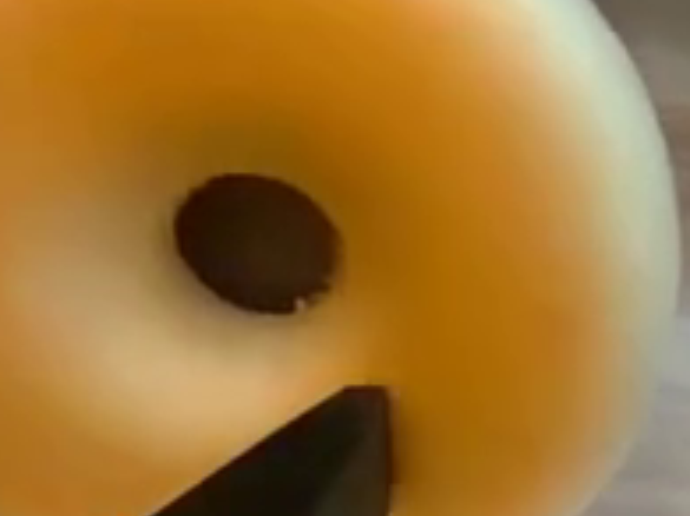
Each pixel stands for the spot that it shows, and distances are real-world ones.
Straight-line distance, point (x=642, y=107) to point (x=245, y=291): 4.0 cm.
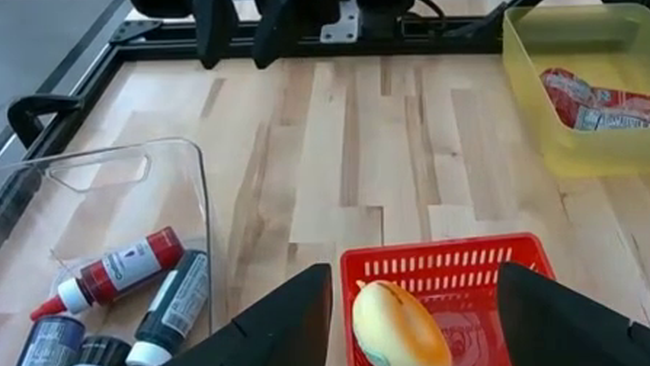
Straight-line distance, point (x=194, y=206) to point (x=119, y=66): 31.1 cm.
